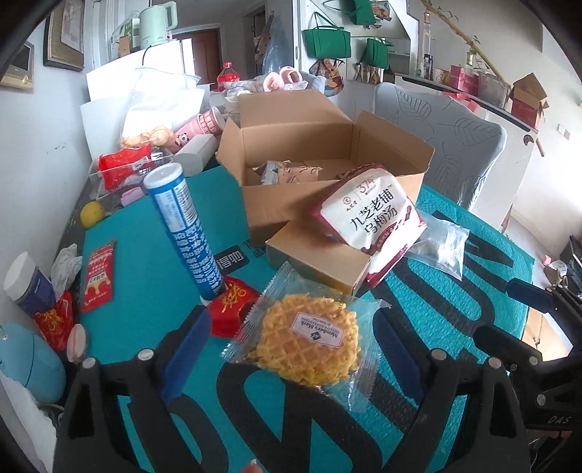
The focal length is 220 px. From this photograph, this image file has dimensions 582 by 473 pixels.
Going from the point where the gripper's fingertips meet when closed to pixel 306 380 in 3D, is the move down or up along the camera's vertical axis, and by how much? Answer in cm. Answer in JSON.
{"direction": "down", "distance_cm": 6.7}

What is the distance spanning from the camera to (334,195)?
0.709 ft

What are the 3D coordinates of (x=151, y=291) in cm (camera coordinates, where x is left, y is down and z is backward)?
(16.7, 5.5, -22.9)

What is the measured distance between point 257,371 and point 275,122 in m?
0.411

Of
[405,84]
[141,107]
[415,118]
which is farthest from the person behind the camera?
[405,84]

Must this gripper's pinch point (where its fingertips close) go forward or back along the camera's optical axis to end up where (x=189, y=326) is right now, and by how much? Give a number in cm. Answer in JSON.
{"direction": "back", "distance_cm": 4.3}

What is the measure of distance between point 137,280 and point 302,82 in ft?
2.149

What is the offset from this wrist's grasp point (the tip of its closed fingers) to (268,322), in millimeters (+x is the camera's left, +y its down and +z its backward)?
(17, 28, -45)

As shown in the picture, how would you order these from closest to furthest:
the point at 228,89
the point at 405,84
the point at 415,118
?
the point at 415,118 → the point at 228,89 → the point at 405,84

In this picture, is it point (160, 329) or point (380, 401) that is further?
point (160, 329)

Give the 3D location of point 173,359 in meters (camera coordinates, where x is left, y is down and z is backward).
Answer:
(0.043, 0.042, -0.067)

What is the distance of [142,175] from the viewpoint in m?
0.389

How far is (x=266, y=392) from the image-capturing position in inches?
6.20

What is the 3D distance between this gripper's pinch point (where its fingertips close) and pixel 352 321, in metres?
0.080

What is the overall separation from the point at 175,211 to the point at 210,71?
410.4 centimetres

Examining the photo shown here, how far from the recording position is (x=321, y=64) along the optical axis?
155.1cm

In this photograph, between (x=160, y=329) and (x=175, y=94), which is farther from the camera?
(x=175, y=94)

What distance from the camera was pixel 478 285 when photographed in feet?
0.704

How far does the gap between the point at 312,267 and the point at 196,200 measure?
0.256 meters

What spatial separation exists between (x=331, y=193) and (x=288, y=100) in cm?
40.5

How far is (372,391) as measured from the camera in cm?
15.2

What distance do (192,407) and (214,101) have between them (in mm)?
779

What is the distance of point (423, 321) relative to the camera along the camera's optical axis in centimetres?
19.4

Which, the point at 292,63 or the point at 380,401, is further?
the point at 292,63

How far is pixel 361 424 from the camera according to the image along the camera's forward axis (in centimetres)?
13.1

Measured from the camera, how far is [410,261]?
0.255 m

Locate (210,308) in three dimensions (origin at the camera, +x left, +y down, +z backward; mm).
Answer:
(71, 55, -183)
